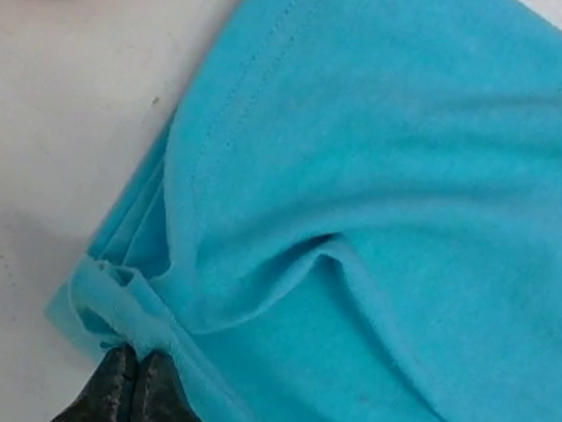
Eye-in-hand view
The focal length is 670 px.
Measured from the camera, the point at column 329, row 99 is 0.209 metres away.
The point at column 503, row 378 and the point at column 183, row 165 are 0.121 metres apart.
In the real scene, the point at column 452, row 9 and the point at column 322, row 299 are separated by 0.094 metres, point to point.
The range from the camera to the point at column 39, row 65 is 0.193 metres.
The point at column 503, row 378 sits 0.220 metres from the camera.
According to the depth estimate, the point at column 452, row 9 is 0.216 metres from the camera.
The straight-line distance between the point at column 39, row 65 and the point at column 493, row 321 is 0.160 metres.
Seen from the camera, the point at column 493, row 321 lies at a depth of 0.219 metres.
